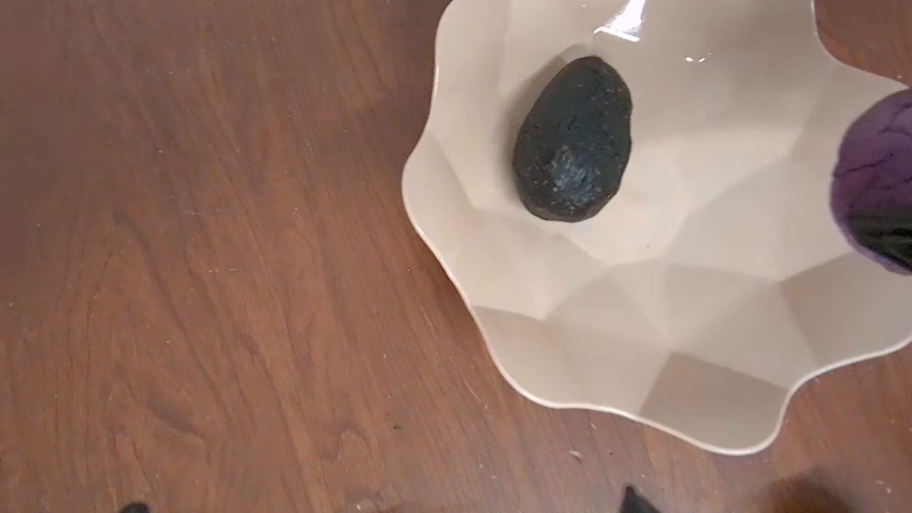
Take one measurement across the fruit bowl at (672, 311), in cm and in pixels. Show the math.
Actual size: about 23.7 cm
Opposite edges: (468, 306), (864, 71)
Size in pixels = sqrt((864 - 468)^2 + (306 - 71)^2) = 460 px
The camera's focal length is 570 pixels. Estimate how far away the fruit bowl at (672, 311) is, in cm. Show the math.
Depth = focal length * actual size / size in pixels = 570 * 23.7 / 460 = 29.4 cm
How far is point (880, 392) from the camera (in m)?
0.306
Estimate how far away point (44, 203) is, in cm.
34.1
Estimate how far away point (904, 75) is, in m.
0.345
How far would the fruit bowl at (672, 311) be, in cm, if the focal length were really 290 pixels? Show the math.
Depth = focal length * actual size / size in pixels = 290 * 23.7 / 460 = 14.9 cm
